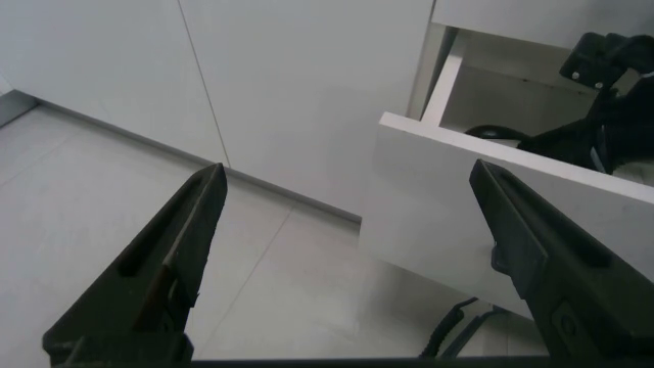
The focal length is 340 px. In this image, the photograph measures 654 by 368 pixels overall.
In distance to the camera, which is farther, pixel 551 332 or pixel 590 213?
pixel 590 213

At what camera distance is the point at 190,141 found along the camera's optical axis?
830 millimetres

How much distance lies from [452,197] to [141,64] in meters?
0.679

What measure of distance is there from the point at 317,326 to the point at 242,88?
1.673ft

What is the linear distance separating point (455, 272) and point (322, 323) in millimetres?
417

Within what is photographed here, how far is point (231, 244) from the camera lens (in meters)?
0.828

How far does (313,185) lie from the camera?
29.68 inches

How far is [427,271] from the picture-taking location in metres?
0.400

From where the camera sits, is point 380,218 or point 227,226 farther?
point 227,226

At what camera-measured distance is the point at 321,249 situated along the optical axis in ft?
2.691

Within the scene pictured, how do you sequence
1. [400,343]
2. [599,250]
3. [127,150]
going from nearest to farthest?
[599,250], [400,343], [127,150]

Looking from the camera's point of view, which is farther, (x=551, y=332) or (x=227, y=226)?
(x=227, y=226)

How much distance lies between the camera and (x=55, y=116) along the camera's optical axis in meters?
1.094

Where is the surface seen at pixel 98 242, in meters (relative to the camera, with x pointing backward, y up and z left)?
(-0.826, -0.136, 0.565)

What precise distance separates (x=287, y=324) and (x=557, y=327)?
695 mm

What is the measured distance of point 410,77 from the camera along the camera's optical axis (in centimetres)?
46.2

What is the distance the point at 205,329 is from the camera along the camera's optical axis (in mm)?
707

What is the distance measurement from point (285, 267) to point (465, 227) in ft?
1.795

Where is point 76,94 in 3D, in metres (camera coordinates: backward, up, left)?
(-0.888, 0.254, 0.670)

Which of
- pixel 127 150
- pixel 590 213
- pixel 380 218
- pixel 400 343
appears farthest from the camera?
pixel 127 150

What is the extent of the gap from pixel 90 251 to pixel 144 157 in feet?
1.015

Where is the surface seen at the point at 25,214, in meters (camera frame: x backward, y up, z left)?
(-0.870, -0.068, 0.791)

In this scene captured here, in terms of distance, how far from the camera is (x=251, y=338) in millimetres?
696
